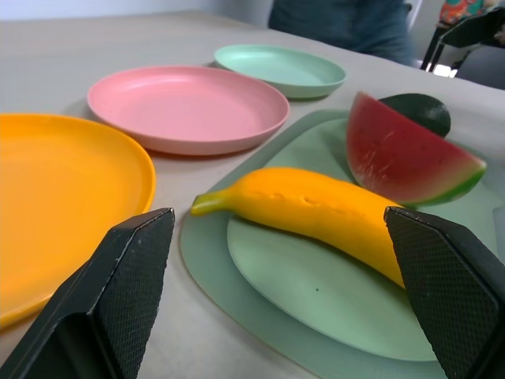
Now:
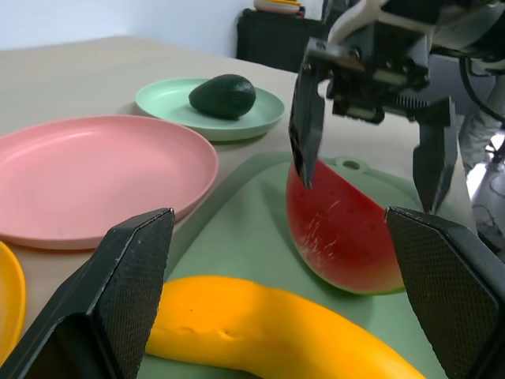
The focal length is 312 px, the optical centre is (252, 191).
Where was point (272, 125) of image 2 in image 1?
[333, 88]
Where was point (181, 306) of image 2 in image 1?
[269, 184]
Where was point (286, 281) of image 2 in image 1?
hidden
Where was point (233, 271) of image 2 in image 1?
hidden
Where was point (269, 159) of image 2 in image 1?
[330, 114]
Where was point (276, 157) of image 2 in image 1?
[336, 114]
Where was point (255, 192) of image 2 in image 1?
[318, 135]
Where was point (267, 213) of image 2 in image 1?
[329, 151]
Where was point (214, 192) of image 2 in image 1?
[282, 132]
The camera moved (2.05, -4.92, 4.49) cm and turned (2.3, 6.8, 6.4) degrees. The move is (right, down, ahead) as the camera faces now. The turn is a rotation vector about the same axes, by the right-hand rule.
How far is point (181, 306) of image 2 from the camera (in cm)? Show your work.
In image 1: (269, 184)
Lens distortion: small
With the camera's turn undone = (269, 184) rotated by (-2.3, -6.8, -6.4) degrees = (232, 197)
Shift in y = 197 - 306 = -109 px
Pixels from centre = 197 - 191 = 6 px
Depth = (focal length × move down - pixels from centre × move ahead) / shift = (312 × (-4.92) - 6 × 4.49) / (-109) = (-1535.04 - 26.94) / (-109) = -1561.98 / (-109) = 14.3 cm
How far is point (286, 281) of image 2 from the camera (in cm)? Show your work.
In image 1: hidden, so can't triangulate
Depth ≈ 19.8 cm
